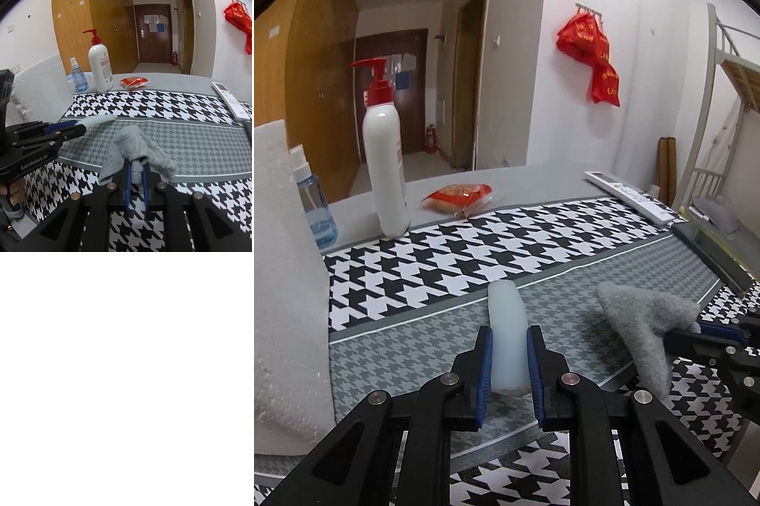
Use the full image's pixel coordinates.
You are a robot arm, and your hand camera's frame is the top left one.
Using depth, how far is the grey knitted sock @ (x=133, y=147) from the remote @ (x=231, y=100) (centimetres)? 28.5
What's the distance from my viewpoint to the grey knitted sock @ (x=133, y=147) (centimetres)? 11.2
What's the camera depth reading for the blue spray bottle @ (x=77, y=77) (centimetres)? 36.0
